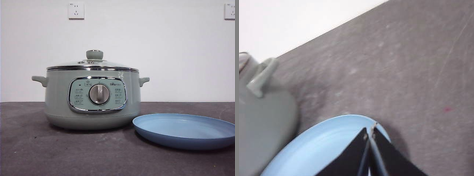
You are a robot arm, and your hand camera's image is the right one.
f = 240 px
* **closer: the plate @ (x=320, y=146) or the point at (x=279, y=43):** plate @ (x=320, y=146)
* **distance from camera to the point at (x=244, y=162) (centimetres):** 33
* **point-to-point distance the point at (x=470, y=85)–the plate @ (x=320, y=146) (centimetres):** 22
